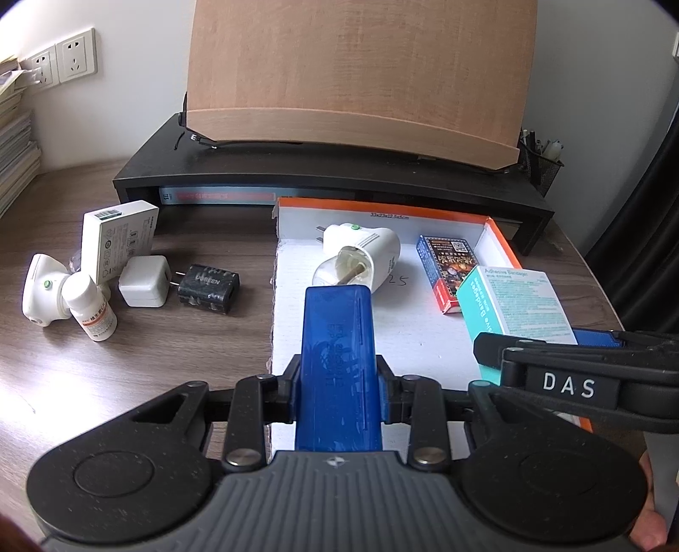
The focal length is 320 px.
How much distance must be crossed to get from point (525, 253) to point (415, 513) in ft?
1.31

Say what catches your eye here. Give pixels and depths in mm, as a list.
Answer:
- black riser (339, 178): 272 mm
- orange-rimmed white box (382, 210): 299 mm
- dark card pack (443, 267): 288 mm
- blue plastic case (337, 361): 123 mm
- small bottle (91, 312): 190 mm
- bandage box (513, 301): 170 mm

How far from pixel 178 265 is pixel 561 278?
1.504ft

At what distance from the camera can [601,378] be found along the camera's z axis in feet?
0.22

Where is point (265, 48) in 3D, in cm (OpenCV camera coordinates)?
(-7.2, -24.1, 24.2)

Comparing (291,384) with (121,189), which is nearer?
(291,384)

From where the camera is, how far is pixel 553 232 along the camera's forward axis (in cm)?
42.0

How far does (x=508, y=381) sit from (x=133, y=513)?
124mm

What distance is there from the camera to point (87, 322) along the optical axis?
19.1cm

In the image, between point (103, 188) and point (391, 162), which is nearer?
point (391, 162)

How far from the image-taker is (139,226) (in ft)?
0.78

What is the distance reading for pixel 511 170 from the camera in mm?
356

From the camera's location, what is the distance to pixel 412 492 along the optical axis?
0.05 metres

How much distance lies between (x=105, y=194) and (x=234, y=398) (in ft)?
1.40

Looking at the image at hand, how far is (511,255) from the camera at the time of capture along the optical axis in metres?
0.28

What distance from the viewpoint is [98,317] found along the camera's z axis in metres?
0.20

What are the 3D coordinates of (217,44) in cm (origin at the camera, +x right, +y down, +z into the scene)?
(-12.1, -24.8, 23.1)

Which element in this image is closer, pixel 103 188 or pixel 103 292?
pixel 103 292
